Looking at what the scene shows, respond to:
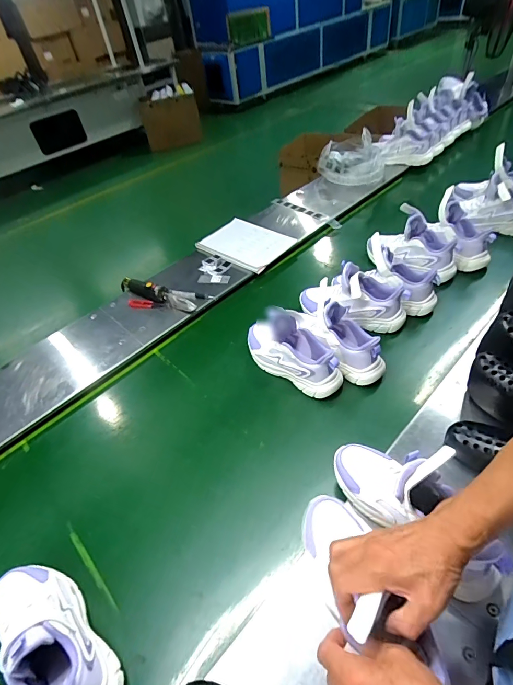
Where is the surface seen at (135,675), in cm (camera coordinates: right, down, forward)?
(-16.0, 43.8, 48.9)

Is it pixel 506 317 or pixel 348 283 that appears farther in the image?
pixel 348 283

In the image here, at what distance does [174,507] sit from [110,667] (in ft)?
0.69

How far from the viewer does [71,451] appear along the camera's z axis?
0.75 meters

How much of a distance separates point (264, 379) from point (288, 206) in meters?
0.76

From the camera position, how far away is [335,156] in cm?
136.1

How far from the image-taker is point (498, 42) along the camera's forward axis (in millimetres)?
1944

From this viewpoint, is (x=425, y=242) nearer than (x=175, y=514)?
No

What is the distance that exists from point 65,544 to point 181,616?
23.8 centimetres

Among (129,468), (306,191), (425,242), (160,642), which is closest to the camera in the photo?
(160,642)

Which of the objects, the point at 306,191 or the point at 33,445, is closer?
the point at 33,445

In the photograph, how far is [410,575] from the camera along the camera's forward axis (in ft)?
1.19

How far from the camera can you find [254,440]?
710 mm

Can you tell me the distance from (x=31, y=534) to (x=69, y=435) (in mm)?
191

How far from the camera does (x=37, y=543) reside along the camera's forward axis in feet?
2.07

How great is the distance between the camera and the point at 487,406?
64.2cm

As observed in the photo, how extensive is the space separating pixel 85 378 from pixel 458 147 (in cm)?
171.6

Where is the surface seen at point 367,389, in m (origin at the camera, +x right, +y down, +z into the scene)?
(0.228, 0.096, 0.762)

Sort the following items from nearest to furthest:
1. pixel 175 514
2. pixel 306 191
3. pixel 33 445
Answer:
pixel 175 514 → pixel 33 445 → pixel 306 191

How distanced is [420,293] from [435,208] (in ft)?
3.39

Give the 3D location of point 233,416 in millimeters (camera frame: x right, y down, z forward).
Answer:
(-47, 149, 747)

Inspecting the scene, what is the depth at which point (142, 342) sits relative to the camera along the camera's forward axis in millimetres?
914

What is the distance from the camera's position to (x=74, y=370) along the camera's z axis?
0.88m
